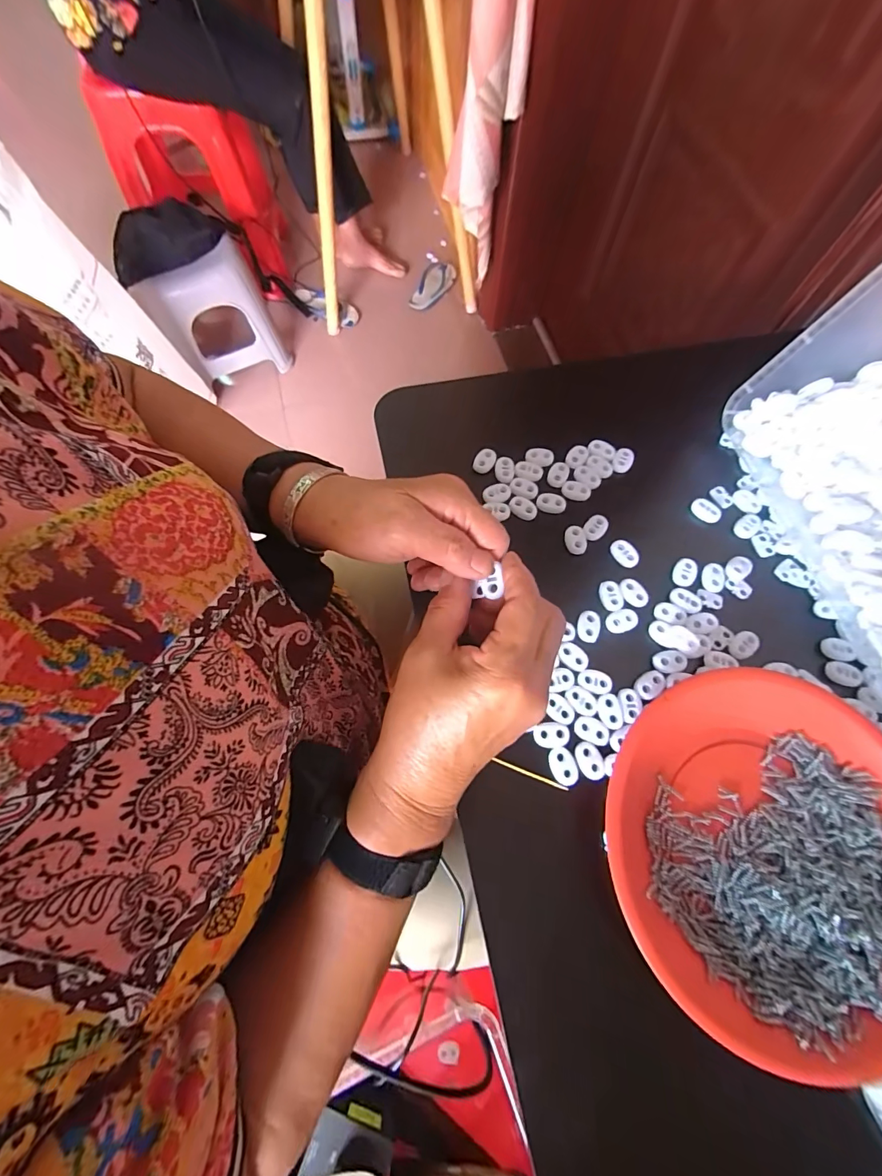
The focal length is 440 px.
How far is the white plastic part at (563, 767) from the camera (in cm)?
27.4
